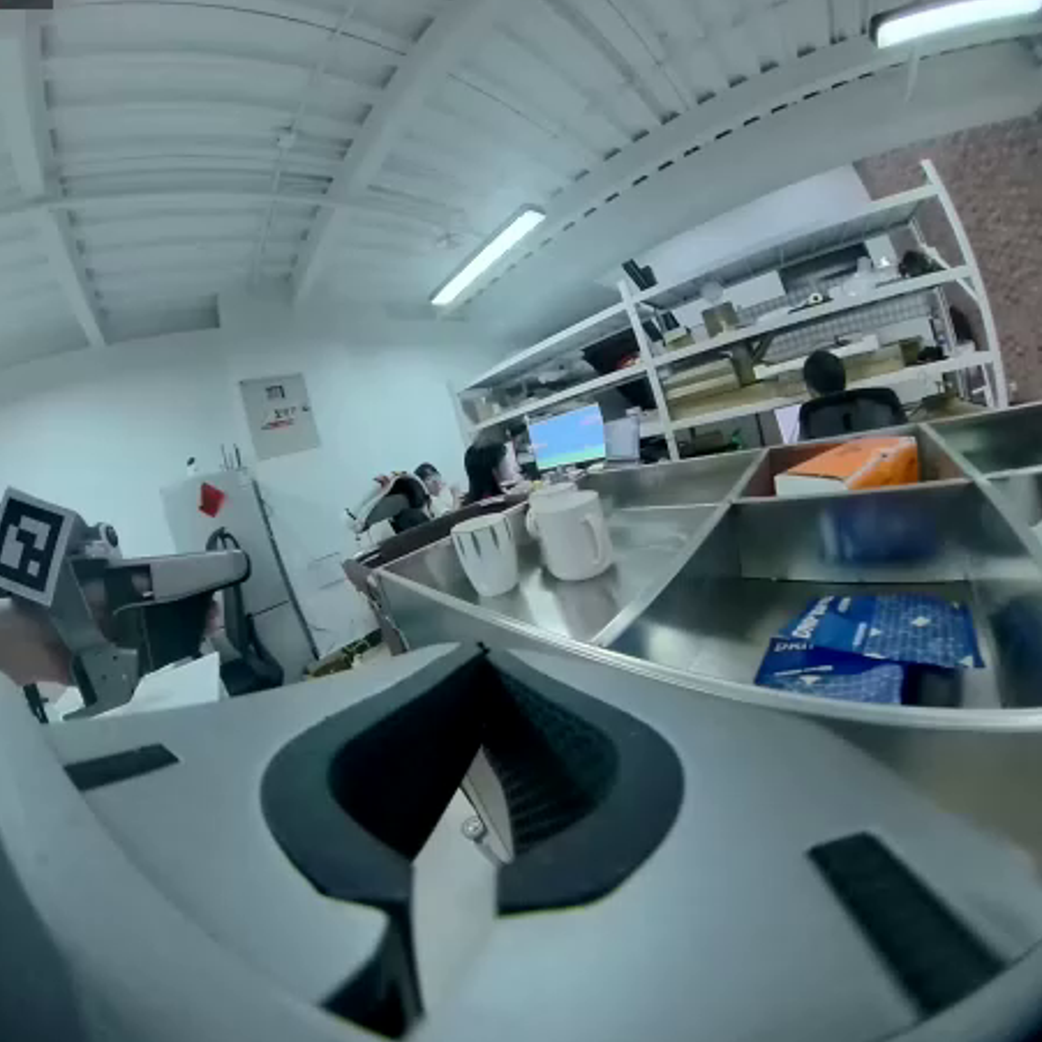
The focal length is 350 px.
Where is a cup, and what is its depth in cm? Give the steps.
Position in the image: (484, 544)
Edges: (460, 561), (517, 550)
Span in pixels = sqrt((517 - 460)**2 + (561 - 550)**2) = 58 px
Real span ~ 7.6 cm
Distance = focal length * real span / span in pixels = 350 * 7.6 / 58 = 45.9 cm
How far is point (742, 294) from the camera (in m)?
3.974
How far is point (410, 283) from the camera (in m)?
3.020
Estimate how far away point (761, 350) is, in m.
1.688
